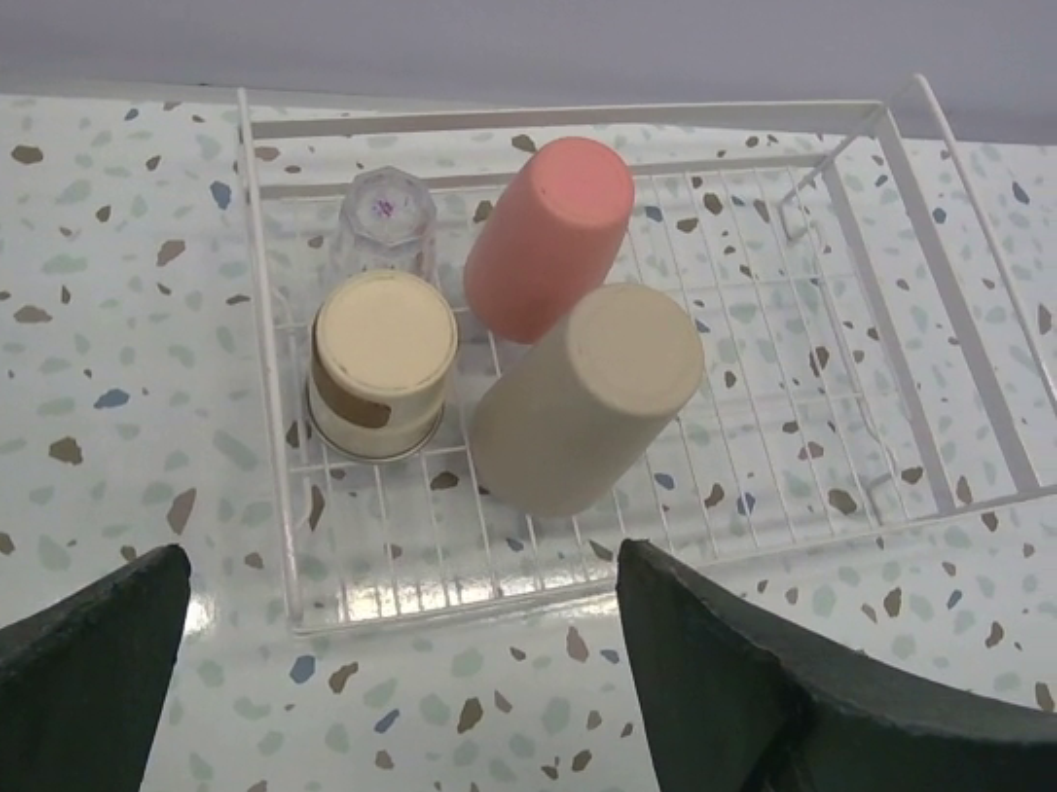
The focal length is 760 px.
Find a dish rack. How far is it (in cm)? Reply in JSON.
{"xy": [843, 292], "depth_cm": 55.8}
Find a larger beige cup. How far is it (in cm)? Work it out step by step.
Position in the image: (579, 409)
Endpoints: (534, 348), (640, 454)
Size in the image = sqrt((640 - 534)**2 + (454 - 348)**2) = 150 px
Physical size ~ 6.6 cm
Depth = focal length * physical size / size in the image = 760 * 6.6 / 150 = 33.4 cm
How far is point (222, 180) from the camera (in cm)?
49.9
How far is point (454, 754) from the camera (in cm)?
41.2
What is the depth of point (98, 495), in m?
0.423
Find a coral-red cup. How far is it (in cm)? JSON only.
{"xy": [553, 234], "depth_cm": 35.9}
